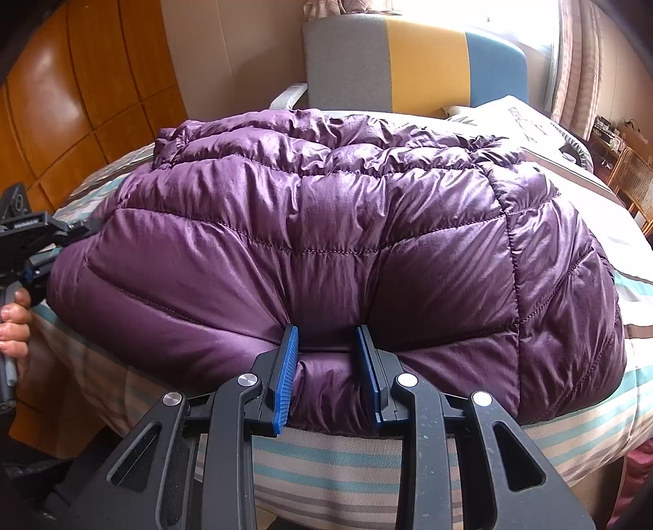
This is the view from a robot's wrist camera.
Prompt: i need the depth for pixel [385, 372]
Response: roughly 3.4 in

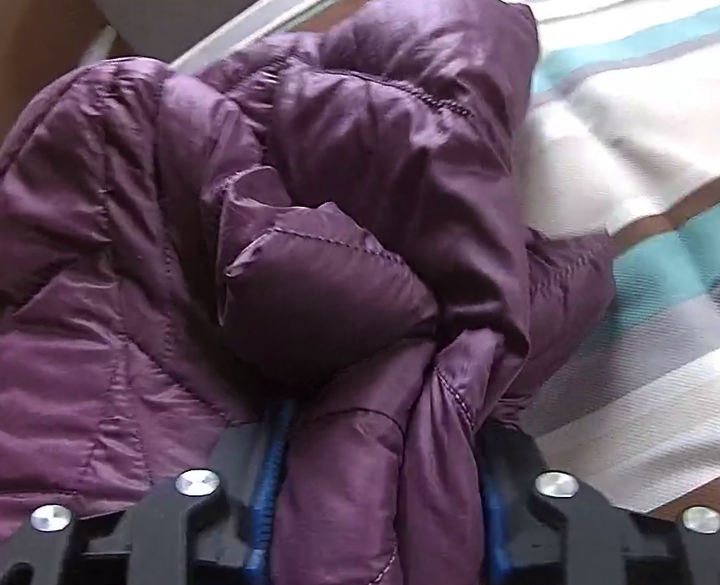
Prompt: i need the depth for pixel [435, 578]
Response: roughly 3.1 in

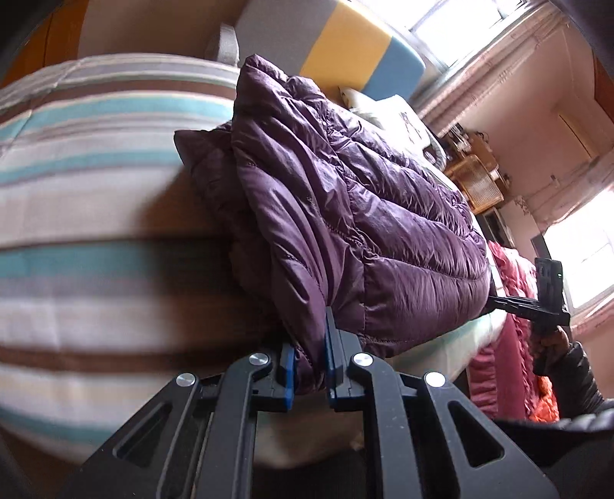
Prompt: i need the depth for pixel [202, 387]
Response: roughly 2.6 in

